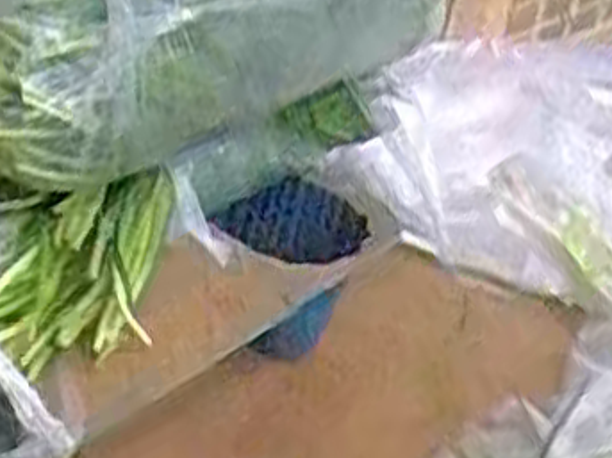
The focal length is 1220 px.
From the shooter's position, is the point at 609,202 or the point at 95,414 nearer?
the point at 95,414

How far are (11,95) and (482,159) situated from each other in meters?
0.728

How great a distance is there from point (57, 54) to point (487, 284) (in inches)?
26.73

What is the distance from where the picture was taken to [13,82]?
0.742 meters

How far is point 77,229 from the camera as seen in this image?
841 millimetres

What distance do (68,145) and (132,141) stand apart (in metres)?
0.058

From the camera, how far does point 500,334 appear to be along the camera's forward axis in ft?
4.064

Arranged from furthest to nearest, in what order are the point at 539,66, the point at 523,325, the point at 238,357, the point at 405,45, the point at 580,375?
the point at 539,66 → the point at 523,325 → the point at 405,45 → the point at 238,357 → the point at 580,375

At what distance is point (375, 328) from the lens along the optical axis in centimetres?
119.4

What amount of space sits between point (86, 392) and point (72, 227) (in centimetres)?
13.7

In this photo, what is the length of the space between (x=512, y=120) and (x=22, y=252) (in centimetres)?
73.0

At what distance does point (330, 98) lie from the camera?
1.085 meters

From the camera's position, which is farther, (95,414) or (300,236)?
(300,236)

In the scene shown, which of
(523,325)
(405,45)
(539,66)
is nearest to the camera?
(405,45)

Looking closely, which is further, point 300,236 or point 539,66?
point 539,66

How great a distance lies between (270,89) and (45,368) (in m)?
0.269

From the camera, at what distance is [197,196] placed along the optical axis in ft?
3.293

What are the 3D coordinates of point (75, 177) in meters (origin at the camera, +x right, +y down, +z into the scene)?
(-0.156, -0.035, 0.820)

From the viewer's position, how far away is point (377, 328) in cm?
119.4

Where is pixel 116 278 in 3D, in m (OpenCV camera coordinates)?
(-0.138, 0.037, 0.886)

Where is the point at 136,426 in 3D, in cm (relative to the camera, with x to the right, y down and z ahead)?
(-13.0, 15.3, 93.4)

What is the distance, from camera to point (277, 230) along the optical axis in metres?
1.209

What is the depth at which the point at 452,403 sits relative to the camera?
1171mm
